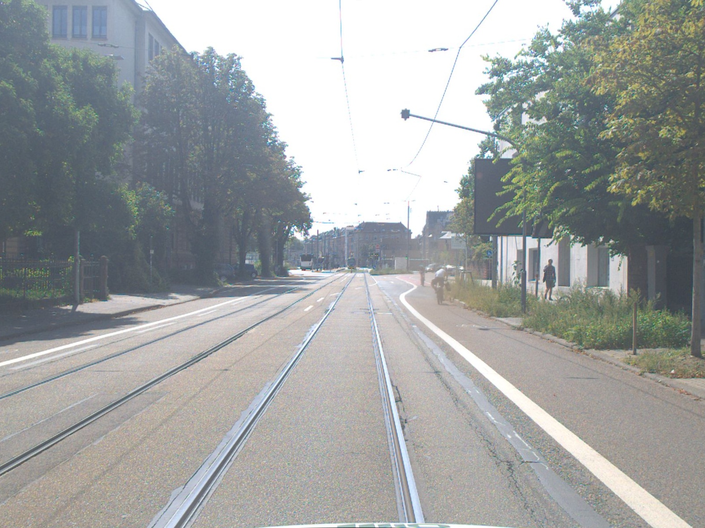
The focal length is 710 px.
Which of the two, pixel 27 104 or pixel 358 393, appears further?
pixel 27 104

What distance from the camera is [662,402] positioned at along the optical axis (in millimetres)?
8455

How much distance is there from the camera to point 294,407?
7793 millimetres

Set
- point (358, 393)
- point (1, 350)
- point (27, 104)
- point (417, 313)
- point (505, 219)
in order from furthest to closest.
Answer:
point (505, 219) → point (417, 313) → point (27, 104) → point (1, 350) → point (358, 393)

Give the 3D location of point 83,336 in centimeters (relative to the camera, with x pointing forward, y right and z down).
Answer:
(1613, -608, 156)

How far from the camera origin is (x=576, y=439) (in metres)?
6.42

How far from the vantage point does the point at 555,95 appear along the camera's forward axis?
19884 mm

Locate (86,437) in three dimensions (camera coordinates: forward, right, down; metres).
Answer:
(6.42, -2.39, 1.49)

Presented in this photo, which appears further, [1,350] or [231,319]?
[231,319]

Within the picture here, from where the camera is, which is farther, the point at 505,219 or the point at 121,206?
the point at 505,219

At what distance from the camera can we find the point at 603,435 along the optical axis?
21.8 feet

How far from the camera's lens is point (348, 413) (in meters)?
7.50

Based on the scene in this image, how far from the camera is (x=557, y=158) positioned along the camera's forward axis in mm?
22108

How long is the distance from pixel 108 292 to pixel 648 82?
2415cm

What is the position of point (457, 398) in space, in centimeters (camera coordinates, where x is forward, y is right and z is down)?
(823, 121, 149)

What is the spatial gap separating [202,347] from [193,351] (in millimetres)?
510

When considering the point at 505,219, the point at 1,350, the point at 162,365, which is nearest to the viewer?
the point at 162,365

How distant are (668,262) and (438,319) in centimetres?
770

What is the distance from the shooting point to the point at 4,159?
1811 cm

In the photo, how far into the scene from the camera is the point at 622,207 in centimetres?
1945

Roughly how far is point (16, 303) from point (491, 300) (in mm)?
15297

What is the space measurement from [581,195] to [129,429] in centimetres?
1809

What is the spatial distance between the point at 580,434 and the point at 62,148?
1806 centimetres
